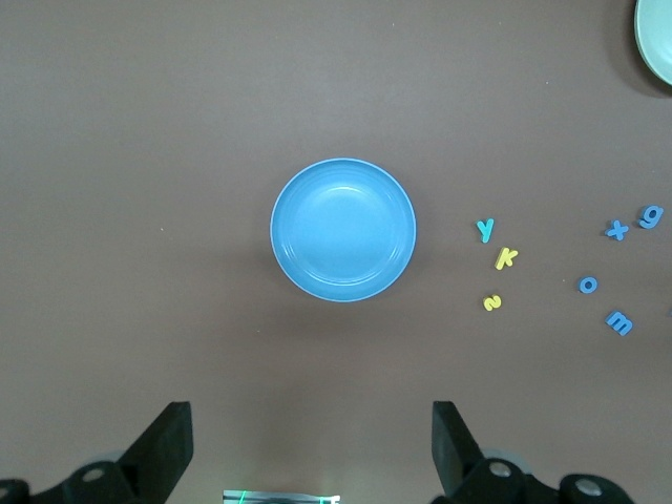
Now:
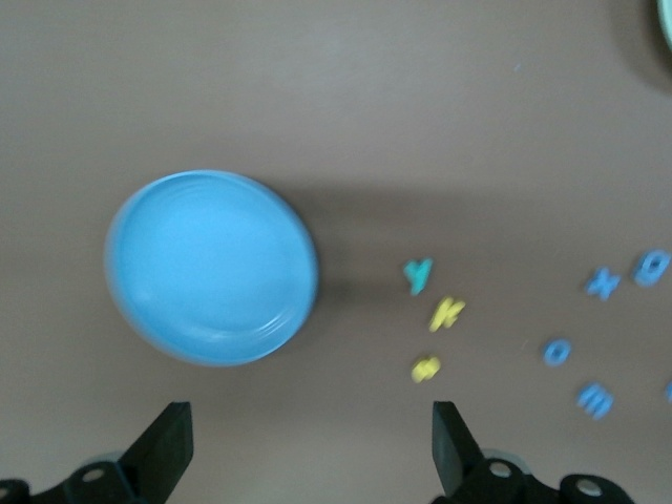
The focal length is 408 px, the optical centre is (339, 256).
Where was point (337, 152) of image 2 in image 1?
[428, 144]
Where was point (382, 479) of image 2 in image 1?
[460, 398]
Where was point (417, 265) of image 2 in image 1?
[483, 223]
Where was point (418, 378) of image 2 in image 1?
[486, 311]
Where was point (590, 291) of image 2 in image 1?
[608, 238]
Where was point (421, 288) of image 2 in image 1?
[487, 239]
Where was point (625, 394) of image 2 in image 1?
[640, 317]
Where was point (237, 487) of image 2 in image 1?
[346, 411]
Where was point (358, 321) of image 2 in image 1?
[442, 267]
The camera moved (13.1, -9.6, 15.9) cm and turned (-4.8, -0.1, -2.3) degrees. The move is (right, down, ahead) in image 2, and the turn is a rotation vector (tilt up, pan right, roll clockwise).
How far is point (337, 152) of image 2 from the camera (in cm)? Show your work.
Match in image 1: (428, 144)
Lens distortion: small
Without the rotation = (428, 144) rotated by (4.8, 0.1, 2.3) degrees = (436, 110)
Shift in x = 436 - 337 = 99 px
Pixels from centre = 436 - 339 = 97 px
Depth = (focal length * move right - pixels from centre * move ahead) / shift = (408 * 13.1 - 97 * 15.9) / 99 = (5344.8 - 1542.3) / 99 = 3802.5 / 99 = 38.4 cm
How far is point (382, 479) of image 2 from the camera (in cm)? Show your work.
Match in image 1: (460, 398)
Lens distortion: small
Without the rotation = (460, 398) rotated by (4.8, 0.1, 2.3) degrees = (453, 365)
Shift in y = 365 - 479 = -114 px
Pixels from centre = 365 - 256 = 109 px
Depth = (focal length * move down - pixels from centre * move ahead) / shift = (408 * (-9.6) - 109 * 15.9) / (-114) = (-3916.8 - 1733.1) / (-114) = -5649.9 / (-114) = 49.6 cm
